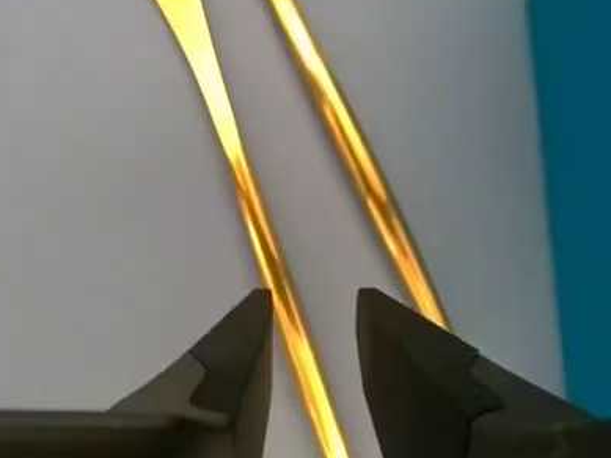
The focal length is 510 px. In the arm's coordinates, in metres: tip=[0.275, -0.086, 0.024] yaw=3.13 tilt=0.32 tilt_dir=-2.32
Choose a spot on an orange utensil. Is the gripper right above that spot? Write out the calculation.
Orange utensil: at (241, 174)
Spot straight below the gripper: (276, 276)
Gap right in the picture ≈ -0.009 m
Gap up in the picture ≈ 0.028 m
Picture right, in the arm's axes = (cos(yaw), sin(yaw)) = (cos(3.13), sin(3.13)) = (-1.000, 0.012)
Picture up, in the arm's axes = (-sin(yaw), cos(yaw)) = (-0.012, -1.000)
Move = gap right × picture right + gap up × picture up = -0.009 × (-1.000, 0.012) + 0.028 × (-0.012, -1.000) = (0.009, -0.028) m
New position = tip + move = (0.275, -0.086) + (0.009, -0.028) = (0.284, -0.114) m
Distance to move = √(0.009² + (-0.028)²) = 0.029 m
Lined up (within 0.02 m)? 0.029 ≥ 0.02, so no
